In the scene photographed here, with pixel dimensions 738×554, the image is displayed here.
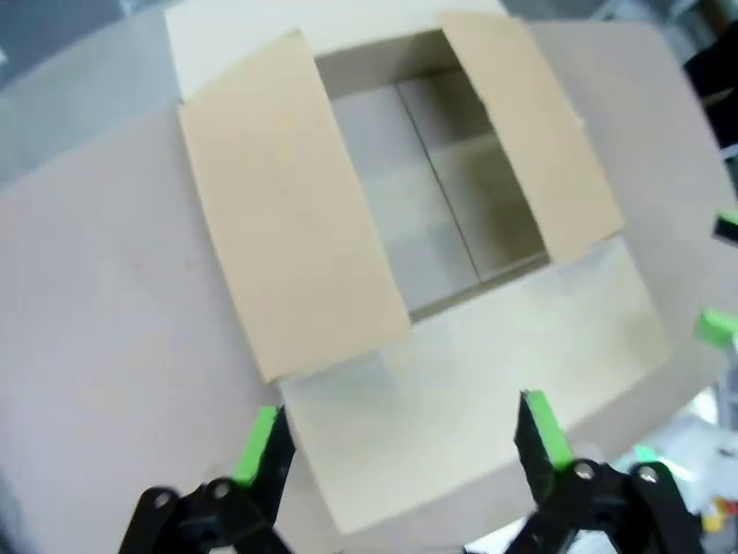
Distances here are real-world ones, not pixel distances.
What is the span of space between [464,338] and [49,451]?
480 mm

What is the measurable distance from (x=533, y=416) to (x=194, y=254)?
37.5cm

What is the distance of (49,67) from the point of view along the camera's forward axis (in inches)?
46.97

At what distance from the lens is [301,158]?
0.282 m

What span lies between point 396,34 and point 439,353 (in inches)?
11.65

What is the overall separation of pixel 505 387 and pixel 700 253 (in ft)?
1.504

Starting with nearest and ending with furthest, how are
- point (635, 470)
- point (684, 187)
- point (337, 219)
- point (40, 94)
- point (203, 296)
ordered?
point (635, 470), point (337, 219), point (203, 296), point (684, 187), point (40, 94)

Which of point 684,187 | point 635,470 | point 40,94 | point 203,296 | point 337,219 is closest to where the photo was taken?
point 635,470

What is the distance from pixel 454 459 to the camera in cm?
30.2

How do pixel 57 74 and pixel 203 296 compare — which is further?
pixel 57 74

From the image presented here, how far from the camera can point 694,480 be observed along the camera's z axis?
0.500 metres

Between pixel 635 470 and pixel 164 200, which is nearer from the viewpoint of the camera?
pixel 635 470

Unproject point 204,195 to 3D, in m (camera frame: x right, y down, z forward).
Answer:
(-0.130, -0.069, 0.310)

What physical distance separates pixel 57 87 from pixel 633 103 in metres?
1.848

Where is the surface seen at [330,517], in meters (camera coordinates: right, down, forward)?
(-0.042, 0.253, 0.403)

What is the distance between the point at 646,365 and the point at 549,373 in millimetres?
108

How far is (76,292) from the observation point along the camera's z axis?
381 mm

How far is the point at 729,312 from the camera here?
0.505 m

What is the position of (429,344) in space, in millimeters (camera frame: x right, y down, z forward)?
(48, 48, 327)

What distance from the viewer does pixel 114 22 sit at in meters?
1.249

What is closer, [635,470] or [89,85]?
[635,470]

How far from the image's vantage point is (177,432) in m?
0.387

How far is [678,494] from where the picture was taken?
68 mm
